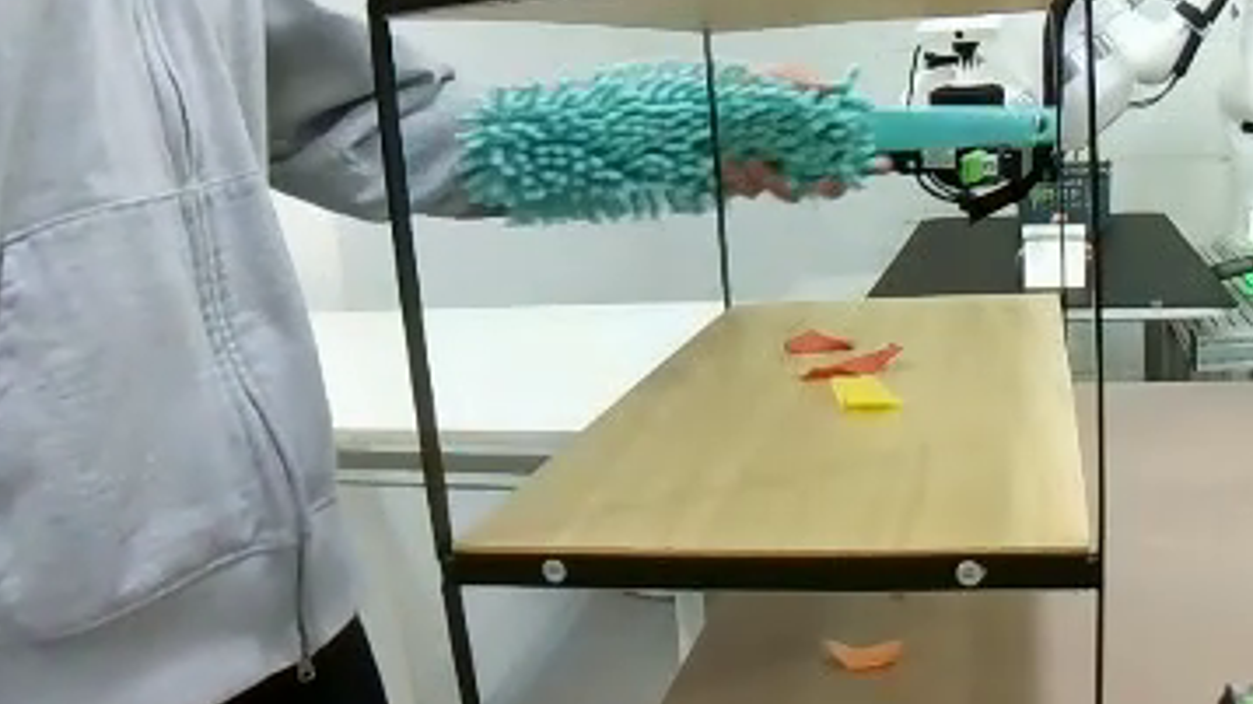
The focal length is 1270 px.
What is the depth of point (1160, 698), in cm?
56.6
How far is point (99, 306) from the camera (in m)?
0.498
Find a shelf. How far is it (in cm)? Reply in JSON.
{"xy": [799, 471], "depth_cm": 43.6}
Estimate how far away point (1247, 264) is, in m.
2.402
